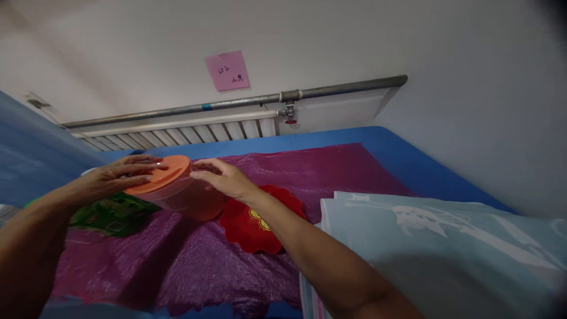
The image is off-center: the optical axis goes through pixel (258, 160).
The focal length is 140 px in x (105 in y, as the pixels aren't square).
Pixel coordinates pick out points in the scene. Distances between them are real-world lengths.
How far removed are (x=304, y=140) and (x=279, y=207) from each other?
0.49 meters

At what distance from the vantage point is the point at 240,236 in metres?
0.29

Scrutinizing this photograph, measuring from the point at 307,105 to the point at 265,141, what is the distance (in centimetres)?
28.7

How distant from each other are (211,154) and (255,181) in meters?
0.32

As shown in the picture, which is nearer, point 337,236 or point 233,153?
point 337,236

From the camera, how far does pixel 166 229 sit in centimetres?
37.3

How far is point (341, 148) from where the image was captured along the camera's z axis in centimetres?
51.5

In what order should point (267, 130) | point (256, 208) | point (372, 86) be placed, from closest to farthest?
point (256, 208), point (372, 86), point (267, 130)

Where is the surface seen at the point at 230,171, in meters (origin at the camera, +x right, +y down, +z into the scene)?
(-0.049, 0.026, 0.247)

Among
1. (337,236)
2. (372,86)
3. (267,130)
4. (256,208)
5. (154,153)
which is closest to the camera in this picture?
(256,208)

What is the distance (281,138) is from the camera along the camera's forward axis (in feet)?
2.25

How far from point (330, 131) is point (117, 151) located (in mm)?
1394

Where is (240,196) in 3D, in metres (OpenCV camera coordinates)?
(-0.028, 0.075, 0.223)

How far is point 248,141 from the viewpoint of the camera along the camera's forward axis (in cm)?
72.4

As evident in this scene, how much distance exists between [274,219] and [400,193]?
0.33 meters

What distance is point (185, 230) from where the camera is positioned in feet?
1.18

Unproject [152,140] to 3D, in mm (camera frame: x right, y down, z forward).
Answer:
(-648, -167, 863)

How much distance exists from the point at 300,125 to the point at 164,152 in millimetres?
790

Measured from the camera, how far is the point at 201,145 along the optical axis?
2.618 feet

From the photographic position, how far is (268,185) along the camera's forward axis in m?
0.39

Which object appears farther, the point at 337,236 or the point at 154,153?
the point at 154,153

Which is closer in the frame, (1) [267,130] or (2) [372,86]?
(2) [372,86]

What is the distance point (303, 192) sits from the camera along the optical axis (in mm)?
384
